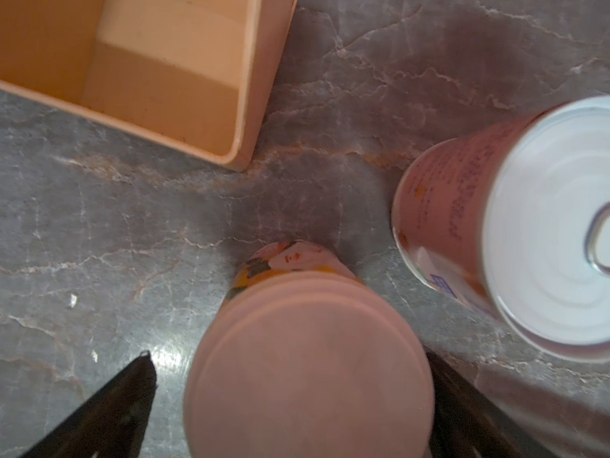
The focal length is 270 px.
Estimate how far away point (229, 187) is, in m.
0.137
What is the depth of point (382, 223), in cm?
14.1
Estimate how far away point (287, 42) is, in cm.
13.4
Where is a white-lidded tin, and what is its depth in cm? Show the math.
Location: (534, 210)
Edges: (533, 117), (533, 344)
Apparent size = 344 - 117 = 227 px
True size ≈ 6.5 cm
Distance from the camera = focal length * true size / apparent size = 270 * 6.5 / 227 = 7.7 cm
